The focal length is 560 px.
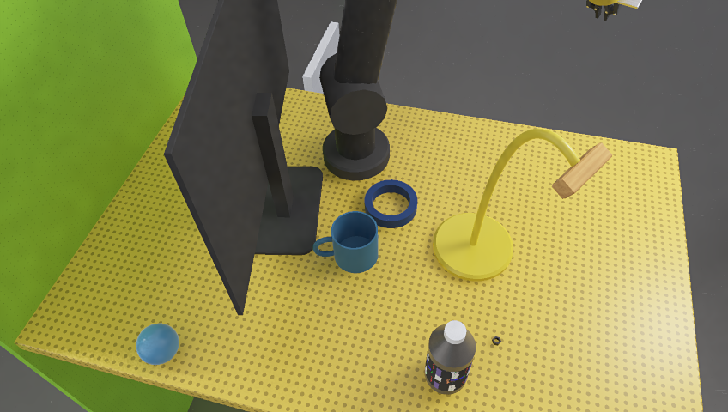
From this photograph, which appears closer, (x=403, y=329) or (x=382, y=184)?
(x=403, y=329)

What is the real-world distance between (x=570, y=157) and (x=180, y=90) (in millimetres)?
950

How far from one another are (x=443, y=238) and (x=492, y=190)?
182 millimetres

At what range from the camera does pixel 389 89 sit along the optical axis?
2.579 meters

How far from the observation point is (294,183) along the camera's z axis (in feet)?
3.764

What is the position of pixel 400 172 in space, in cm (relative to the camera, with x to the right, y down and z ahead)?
(7.7, -7.0, 116.9)

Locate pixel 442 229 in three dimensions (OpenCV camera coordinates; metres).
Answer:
(0.149, 0.045, 1.054)

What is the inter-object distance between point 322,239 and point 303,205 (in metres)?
0.147

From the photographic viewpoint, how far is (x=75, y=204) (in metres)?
1.043

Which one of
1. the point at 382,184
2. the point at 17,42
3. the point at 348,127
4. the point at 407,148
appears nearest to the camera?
the point at 17,42

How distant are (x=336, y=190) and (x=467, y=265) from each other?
31.4 centimetres

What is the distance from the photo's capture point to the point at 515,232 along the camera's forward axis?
3.501ft

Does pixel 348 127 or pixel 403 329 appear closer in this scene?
pixel 403 329

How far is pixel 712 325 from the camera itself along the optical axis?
1.816 meters

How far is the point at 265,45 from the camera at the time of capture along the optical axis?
0.981 meters

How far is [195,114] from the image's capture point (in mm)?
635

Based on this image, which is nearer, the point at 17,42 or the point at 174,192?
the point at 17,42

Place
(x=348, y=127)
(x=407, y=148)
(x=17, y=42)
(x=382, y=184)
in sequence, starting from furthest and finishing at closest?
(x=407, y=148) → (x=382, y=184) → (x=348, y=127) → (x=17, y=42)

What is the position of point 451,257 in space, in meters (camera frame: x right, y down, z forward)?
(0.159, 0.095, 1.015)

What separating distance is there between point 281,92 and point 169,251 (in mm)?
382

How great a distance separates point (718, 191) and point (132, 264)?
6.983 ft

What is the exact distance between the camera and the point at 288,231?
1073 millimetres

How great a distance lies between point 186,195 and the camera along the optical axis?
620mm
